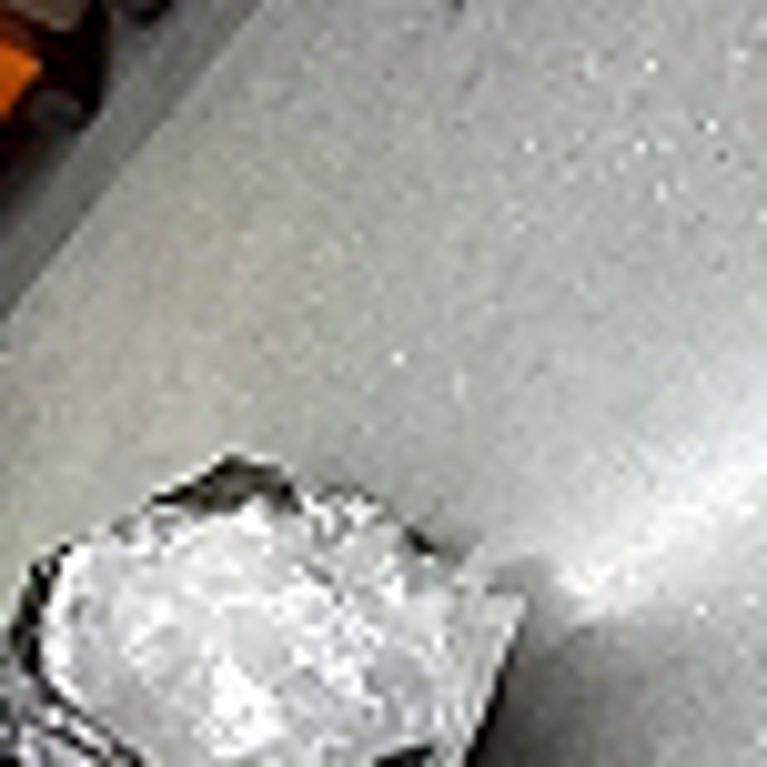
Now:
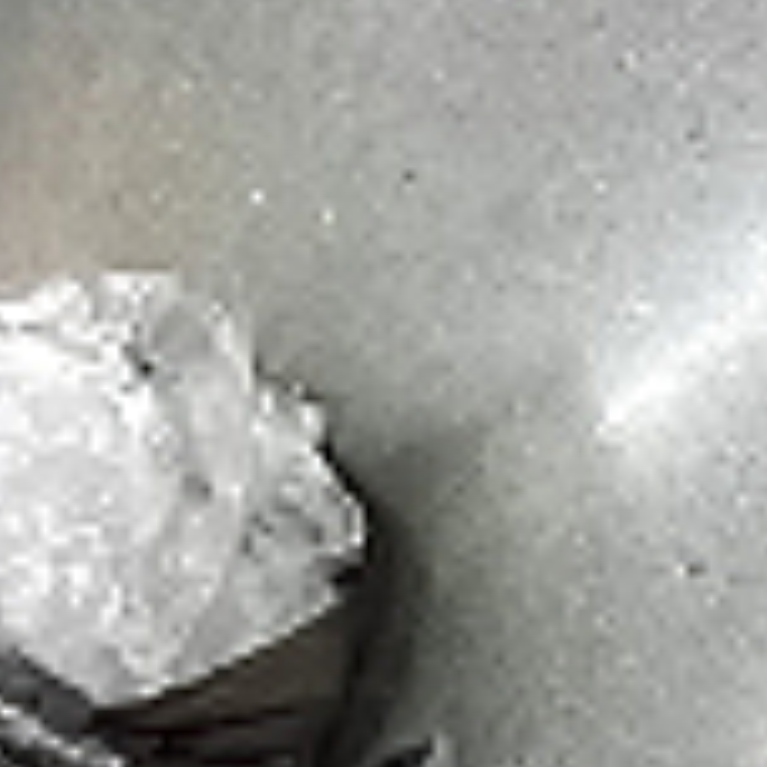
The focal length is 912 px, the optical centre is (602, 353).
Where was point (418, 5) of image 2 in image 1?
[563, 220]
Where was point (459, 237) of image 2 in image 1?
[584, 421]
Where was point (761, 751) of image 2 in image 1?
out of view
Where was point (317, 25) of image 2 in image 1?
[467, 221]
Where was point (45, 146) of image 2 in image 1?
[193, 278]
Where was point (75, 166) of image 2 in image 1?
[221, 301]
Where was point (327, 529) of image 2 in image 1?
[451, 668]
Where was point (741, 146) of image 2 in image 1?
out of view
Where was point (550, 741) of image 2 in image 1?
out of view
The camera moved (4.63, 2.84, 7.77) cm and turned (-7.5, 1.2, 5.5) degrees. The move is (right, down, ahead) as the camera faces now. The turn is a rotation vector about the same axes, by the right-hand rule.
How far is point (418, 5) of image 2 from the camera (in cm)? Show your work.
Match in image 1: (563, 220)
Lens distortion: small
Without the rotation = (563, 220) rotated by (7.5, -1.2, -5.5) degrees = (524, 100)
Parallax in x = 524 - 418 = 106 px
Pixels from centre = 524 - 602 = -78 px
Depth = (focal length * move right - pixels from centre * move ahead) / parallax = (912 * 4.63 - (-78) * 7.77) / 106 = (4222.56 - (-606.06)) / 106 = 4828.62 / 106 = 45.6 cm
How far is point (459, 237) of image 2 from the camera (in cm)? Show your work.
Match in image 1: (584, 421)
Lens distortion: small
Without the rotation = (584, 421) rotated by (7.5, -1.2, -5.5) degrees = (566, 304)
Parallax in x = 566 - 459 = 107 px
Pixels from centre = 566 - 602 = -36 px
Depth = (focal length * move right - pixels from centre * move ahead) / parallax = (912 * 4.63 - (-36) * 7.77) / 107 = (4222.56 - (-279.72)) / 107 = 4502.28 / 107 = 42.1 cm
